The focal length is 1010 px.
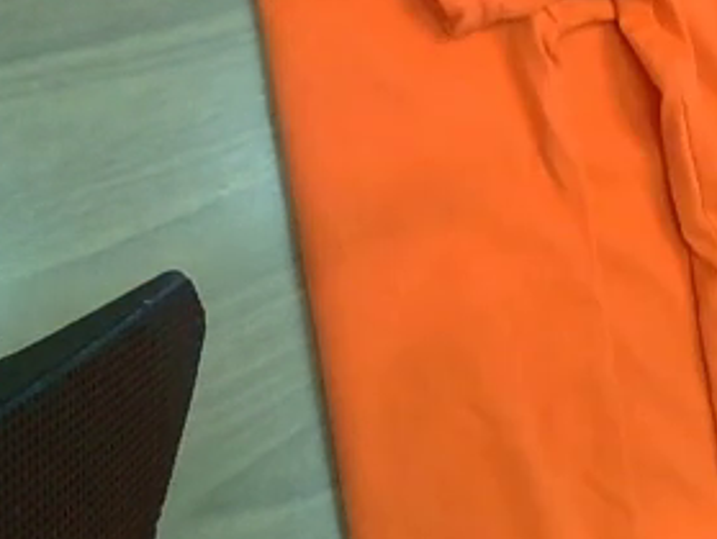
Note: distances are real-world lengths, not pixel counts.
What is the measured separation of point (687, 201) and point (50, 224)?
209 mm

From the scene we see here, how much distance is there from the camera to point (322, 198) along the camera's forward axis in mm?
312

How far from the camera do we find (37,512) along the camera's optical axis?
107 mm

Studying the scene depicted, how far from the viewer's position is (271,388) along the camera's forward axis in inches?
12.11

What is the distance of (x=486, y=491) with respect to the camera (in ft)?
1.061

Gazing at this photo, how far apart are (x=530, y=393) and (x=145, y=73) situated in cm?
15.7

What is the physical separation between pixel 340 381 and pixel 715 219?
0.152m

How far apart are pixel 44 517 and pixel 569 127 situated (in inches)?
10.46

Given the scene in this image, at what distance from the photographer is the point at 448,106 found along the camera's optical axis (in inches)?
12.81

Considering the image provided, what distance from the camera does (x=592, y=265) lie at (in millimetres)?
341

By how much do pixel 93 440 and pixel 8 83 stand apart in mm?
195

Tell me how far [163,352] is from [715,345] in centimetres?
26.3

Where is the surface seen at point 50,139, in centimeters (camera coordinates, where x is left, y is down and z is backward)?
(8.4, -3.7, -29.1)

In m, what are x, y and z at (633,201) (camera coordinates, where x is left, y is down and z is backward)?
(-0.098, -0.024, -0.348)

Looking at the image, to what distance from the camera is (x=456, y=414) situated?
32.2 centimetres

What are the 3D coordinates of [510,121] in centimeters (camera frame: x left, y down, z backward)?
(-5.1, -5.0, -33.3)

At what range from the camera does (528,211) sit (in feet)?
1.095

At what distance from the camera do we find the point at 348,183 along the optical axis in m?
0.314
